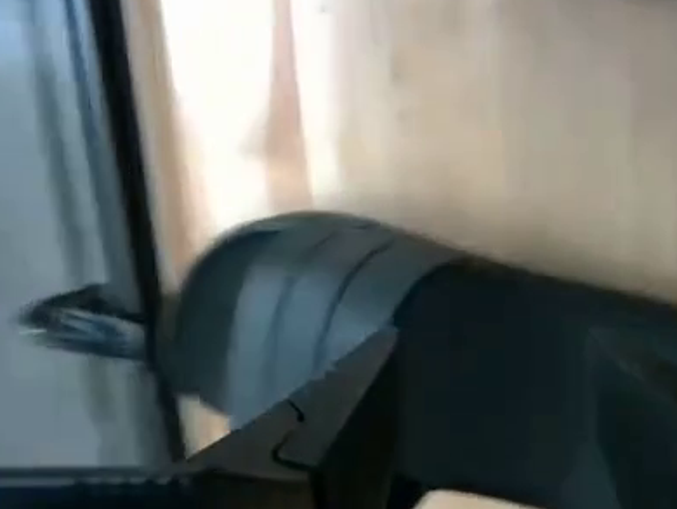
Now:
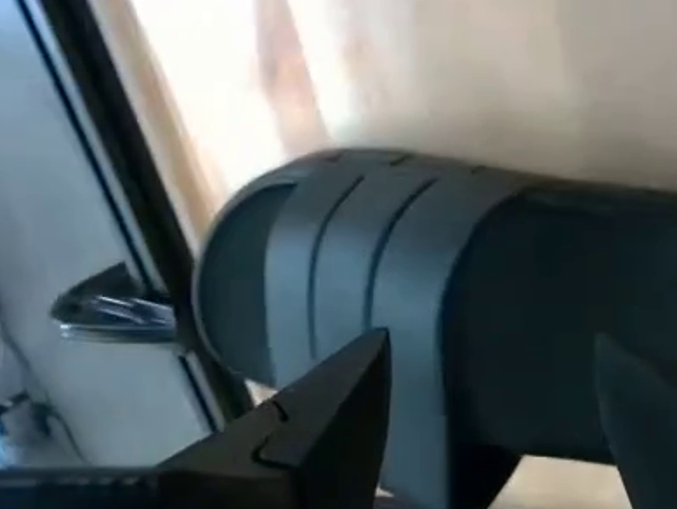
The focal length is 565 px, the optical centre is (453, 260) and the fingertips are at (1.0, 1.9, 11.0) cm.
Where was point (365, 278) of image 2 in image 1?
[326, 310]
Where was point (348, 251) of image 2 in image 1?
[315, 287]
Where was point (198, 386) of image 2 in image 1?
[142, 406]
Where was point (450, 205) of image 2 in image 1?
[401, 263]
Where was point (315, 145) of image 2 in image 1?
[299, 205]
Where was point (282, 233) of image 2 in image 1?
[262, 270]
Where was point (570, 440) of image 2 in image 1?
[483, 477]
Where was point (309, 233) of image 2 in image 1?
[286, 270]
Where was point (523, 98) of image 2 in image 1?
[469, 194]
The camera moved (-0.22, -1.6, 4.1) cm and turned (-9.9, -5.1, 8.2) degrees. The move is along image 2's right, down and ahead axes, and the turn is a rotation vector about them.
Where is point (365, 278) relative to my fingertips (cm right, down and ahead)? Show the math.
Same point in image 1: (326, 310)
Lens distortion: small
With the camera's turn undone = (326, 310) rotated by (9.9, 5.1, -8.2) degrees = (379, 226)
Shift in y = 226 - 278 = -52 px
Pixels from centre = 226 - 260 = -34 px
Depth = (focal length · move down - pixels from centre · move ahead) / shift = (565 · (-1.6) - (-34) · 4.1) / (-52) = (-904 - (-139.4)) / (-52) = -764.6 / (-52) = 14.7 cm
Right of the camera = (x - centre x) · depth / focal length = (365 - 453) · 14.7 / 565 = -2.3 cm
Down from the camera = (y - centre y) · depth / focal length = (278 - 260) · 14.7 / 565 = 0.5 cm
From the fingertips = (right, down, depth) - fingertips = (-2.3, 0.5, 14.7) - (1.0, 1.9, 11.0) = (-3.3, -1.4, 3.7) cm
Is that point where the fingertips would close? no
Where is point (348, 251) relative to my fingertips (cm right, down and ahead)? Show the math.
Same point in image 1: (315, 287)
Lens distortion: small
With the camera's turn undone = (315, 287) rotated by (9.9, 5.1, -8.2) degrees = (365, 205)
Shift in y = 205 - 251 = -46 px
Pixels from centre = 205 - 260 = -55 px
Depth = (focal length · move down - pixels from centre · move ahead) / shift = (565 · (-1.6) - (-55) · 4.1) / (-46) = (-904 - (-225.5)) / (-46) = -678.5 / (-46) = 14.8 cm
Right of the camera = (x - centre x) · depth / focal length = (348 - 453) · 14.8 / 565 = -2.8 cm
Down from the camera = (y - centre y) · depth / focal length = (251 - 260) · 14.8 / 565 = -0.2 cm
From the fingertips = (right, down, depth) - fingertips = (-2.8, -0.2, 14.8) - (1.0, 1.9, 11.0) = (-3.8, -2.1, 3.8) cm
Is that point where the fingertips would close? no
